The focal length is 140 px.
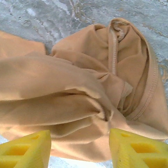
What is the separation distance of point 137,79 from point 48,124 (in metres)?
0.144

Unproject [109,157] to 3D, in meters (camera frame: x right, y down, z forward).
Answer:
(0.034, 0.100, 0.185)

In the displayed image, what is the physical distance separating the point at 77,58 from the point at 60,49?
3.6cm

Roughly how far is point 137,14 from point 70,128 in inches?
7.88

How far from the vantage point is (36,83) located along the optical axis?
10.4cm

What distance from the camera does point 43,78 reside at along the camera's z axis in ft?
0.353

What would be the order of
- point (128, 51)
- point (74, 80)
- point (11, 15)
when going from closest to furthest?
1. point (74, 80)
2. point (128, 51)
3. point (11, 15)

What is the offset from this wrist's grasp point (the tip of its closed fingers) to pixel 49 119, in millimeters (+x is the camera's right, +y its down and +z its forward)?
(-24, -7, 15)

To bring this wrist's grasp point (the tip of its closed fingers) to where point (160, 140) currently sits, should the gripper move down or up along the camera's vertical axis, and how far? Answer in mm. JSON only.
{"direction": "down", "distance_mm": 37}

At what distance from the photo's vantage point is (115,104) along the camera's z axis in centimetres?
18.2

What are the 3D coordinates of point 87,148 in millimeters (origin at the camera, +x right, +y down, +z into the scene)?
(5, 82, 171)

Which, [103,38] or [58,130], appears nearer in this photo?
[58,130]

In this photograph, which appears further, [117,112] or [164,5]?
[164,5]

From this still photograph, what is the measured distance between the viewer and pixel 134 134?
81 millimetres

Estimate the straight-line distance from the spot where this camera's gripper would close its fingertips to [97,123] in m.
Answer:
0.049

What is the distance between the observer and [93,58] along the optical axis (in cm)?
20.3

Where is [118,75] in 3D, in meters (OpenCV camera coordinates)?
(0.053, -0.013, 0.210)

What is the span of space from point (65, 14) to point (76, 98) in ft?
0.682

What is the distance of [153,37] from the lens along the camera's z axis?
20.4cm

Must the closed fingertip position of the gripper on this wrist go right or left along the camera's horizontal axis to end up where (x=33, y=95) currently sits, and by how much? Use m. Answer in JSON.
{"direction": "left", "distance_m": 0.035}

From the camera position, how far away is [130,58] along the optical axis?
0.202m

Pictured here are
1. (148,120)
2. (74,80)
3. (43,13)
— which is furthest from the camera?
(43,13)

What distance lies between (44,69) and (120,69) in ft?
0.437

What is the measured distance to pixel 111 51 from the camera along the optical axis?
20.5 centimetres

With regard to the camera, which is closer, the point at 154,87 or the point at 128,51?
the point at 154,87

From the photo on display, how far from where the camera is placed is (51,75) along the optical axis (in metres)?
0.111

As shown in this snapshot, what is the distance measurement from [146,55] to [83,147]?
15.0cm
